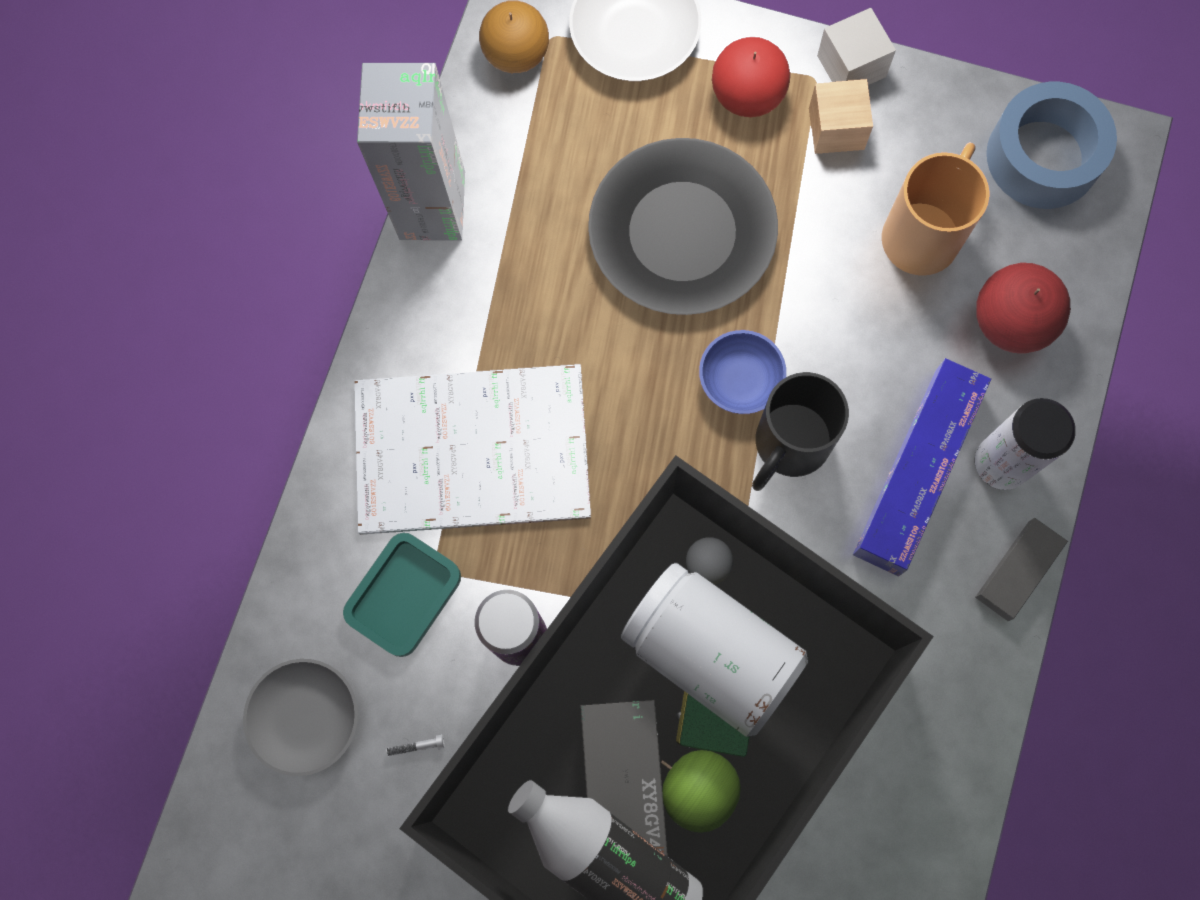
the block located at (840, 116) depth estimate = 1.28 meters
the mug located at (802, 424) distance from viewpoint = 1.26 meters
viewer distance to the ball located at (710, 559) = 1.19 meters
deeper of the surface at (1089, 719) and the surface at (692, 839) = the surface at (1089, 719)
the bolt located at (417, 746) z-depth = 1.19 meters
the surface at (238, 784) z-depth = 1.19 meters
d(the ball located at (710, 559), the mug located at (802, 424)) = 0.17 meters
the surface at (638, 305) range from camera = 1.29 meters
